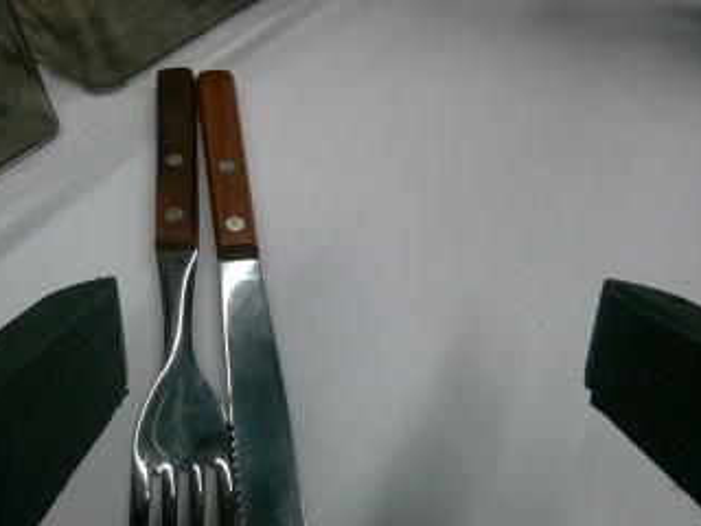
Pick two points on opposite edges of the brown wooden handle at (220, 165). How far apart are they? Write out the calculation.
Physical span ≈ 1.3 cm
Opposite edges: (206, 167), (243, 162)
Span in the image = √((243 - 206)² + (167 - 162)²) = 37 px
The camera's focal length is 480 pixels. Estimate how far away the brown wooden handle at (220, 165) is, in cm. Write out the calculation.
Distance = focal length · physical span / span in the image = 480 · 1.3 / 37 = 16.9 cm
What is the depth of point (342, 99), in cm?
21.6
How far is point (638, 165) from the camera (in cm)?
20.3
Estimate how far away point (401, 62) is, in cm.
23.9
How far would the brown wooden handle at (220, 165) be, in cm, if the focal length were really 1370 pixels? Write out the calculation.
Distance = focal length · physical span / span in the image = 1370 · 1.3 / 37 = 48.1 cm
